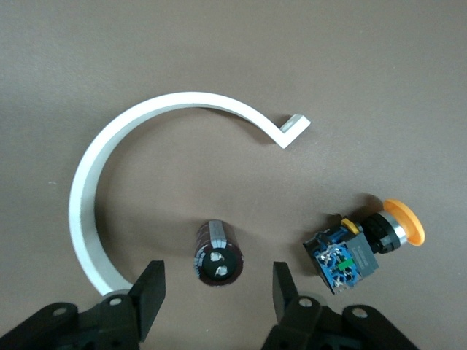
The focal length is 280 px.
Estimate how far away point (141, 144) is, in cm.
19.8
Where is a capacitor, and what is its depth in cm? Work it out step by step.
Position in the image: (217, 257)
Endpoints: (195, 253), (241, 253)
Span in the image = 241 - 195 = 46 px
True span: about 2.7 cm
Distance = focal length * true span / span in the image = 280 * 2.7 / 46 = 16.4 cm
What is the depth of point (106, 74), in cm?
19.0
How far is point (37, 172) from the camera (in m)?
0.19
